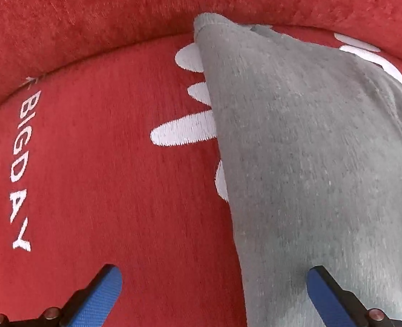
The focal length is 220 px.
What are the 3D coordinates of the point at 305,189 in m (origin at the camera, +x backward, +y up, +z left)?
(-0.122, -0.013, -0.062)

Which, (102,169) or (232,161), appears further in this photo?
(102,169)

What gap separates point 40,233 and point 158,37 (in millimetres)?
243

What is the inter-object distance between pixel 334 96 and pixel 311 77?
0.081ft

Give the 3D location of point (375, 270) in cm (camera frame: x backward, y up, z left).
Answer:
(-10.4, -6.7, -11.9)

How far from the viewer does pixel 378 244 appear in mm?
110

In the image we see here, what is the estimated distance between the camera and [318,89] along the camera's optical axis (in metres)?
0.151

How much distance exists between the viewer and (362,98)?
0.498 ft

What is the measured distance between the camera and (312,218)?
11.7 cm

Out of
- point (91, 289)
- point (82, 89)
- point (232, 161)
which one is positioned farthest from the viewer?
point (82, 89)

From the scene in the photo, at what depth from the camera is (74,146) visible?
0.640ft

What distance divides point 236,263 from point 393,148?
0.163 m

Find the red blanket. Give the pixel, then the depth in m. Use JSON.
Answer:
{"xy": [102, 180], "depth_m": 0.182}

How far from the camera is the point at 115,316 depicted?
14.5cm

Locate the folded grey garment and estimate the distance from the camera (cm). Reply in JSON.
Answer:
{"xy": [319, 180], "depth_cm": 12.2}

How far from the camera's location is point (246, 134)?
13.8 centimetres

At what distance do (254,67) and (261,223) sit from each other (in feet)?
0.363

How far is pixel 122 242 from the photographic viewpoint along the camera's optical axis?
6.50 inches

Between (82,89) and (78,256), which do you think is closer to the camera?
(78,256)
